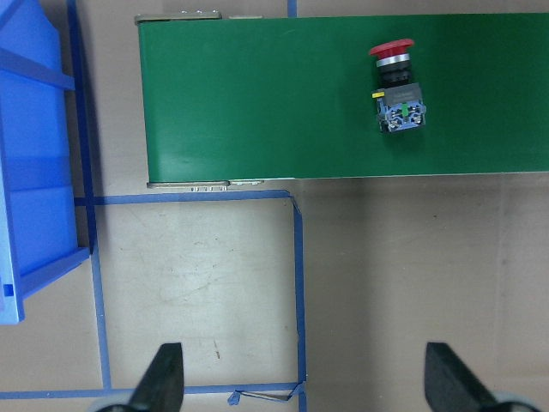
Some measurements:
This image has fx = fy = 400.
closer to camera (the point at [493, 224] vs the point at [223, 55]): The point at [223, 55].
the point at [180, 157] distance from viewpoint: 15.2in.
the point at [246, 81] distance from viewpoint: 14.9in.
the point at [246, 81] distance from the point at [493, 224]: 13.0in.
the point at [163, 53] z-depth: 14.7in.
